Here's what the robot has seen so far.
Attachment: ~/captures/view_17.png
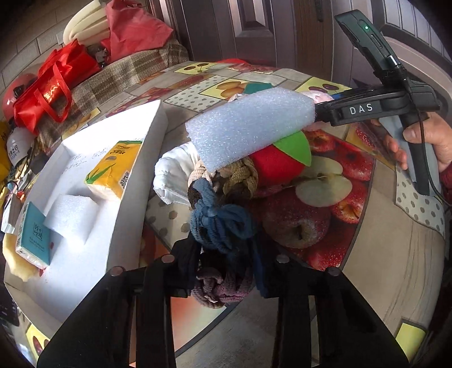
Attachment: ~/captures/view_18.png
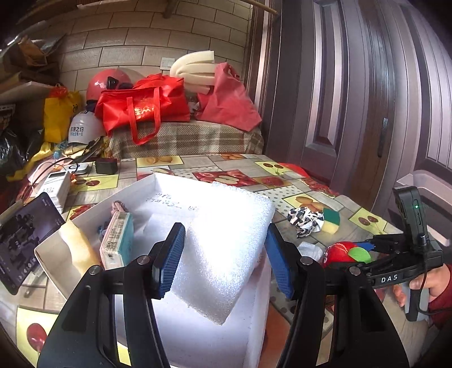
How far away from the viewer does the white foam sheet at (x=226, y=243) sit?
4.1 in.
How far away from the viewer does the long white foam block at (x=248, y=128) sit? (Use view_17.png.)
3.9 in.
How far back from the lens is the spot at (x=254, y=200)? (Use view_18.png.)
4.7 in.
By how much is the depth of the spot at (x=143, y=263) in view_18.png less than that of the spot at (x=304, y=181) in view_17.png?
2.9 in.
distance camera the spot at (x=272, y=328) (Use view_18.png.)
5.0 in.
